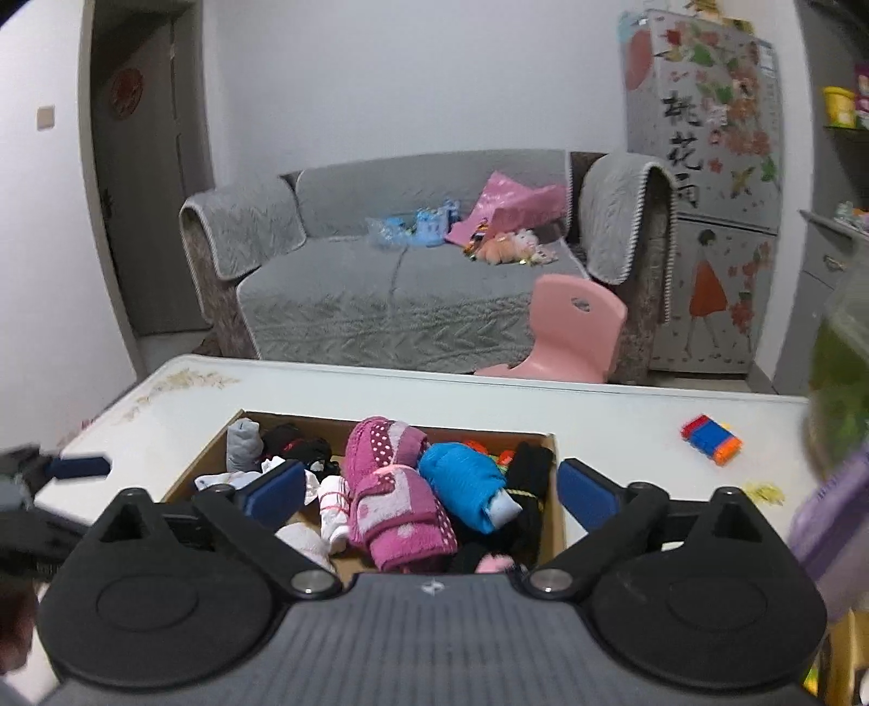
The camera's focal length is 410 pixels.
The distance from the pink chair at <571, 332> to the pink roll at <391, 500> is 709 mm.
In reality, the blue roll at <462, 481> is 45 mm wide.
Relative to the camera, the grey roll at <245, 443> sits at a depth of 339 mm.
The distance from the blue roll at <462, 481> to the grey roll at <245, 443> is 207 mm.
